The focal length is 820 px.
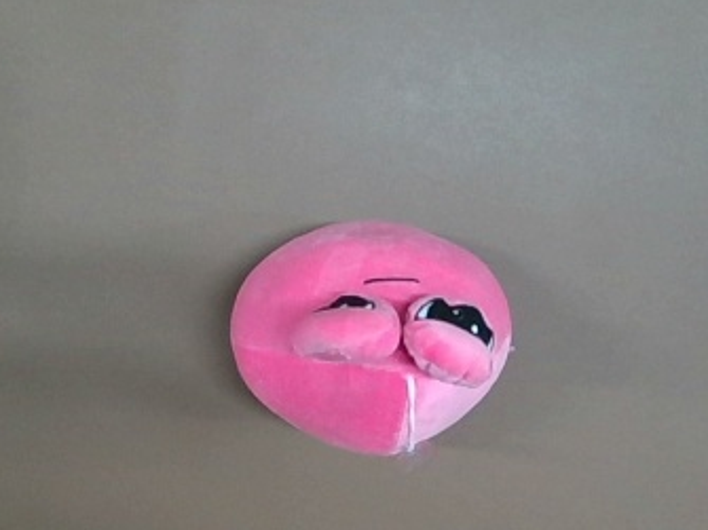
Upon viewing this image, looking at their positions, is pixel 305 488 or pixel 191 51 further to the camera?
pixel 305 488

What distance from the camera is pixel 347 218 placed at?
2.034 feet

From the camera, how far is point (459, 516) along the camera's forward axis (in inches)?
25.64

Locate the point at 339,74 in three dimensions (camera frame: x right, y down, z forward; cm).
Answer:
(-1.1, -13.7, 60.7)

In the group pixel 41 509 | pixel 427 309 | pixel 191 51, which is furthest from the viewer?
pixel 41 509

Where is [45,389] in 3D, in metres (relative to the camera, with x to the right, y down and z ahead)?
(-0.241, 0.098, 0.629)

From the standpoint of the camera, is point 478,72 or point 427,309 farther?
point 478,72

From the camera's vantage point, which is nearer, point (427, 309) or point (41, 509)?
point (427, 309)

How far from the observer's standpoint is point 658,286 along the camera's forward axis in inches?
24.90

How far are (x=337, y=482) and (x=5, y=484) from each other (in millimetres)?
266

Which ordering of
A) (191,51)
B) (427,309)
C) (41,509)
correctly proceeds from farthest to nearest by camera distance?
(41,509) > (191,51) > (427,309)

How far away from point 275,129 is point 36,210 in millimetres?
189

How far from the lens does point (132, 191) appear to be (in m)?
0.613

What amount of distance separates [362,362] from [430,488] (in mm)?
249

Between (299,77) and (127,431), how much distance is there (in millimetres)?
303

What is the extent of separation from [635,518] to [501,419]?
14.2cm

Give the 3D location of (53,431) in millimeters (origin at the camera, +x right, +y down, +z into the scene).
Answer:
(-237, 132, 633)

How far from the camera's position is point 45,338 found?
624mm

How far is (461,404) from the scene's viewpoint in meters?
0.503

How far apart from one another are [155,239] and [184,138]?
7.9 cm

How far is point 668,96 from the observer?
0.615 m

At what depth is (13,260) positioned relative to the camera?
2.023 ft

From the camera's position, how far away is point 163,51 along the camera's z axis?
602 millimetres
